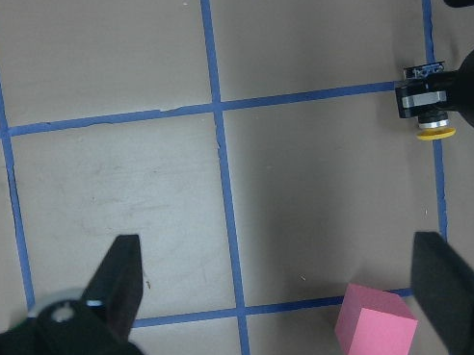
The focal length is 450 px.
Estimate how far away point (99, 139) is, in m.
0.499
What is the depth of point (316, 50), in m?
0.492
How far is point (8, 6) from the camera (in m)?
0.486
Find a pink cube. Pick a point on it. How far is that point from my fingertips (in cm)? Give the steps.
Where the fingertips would meet: at (276, 242), depth ≈ 15.9 cm
Pink cube: at (376, 324), depth ≈ 45.3 cm
Forward = object depth - fingertip depth = 45.3 - 15.9 = 29.4 cm
Right of the fingertips ≈ 12.2 cm
Down from the fingertips ≈ 15.5 cm
Distance = √(forward² + right² + down²) = √(29.4² + 12.2² + 15.5²) = 35.4 cm
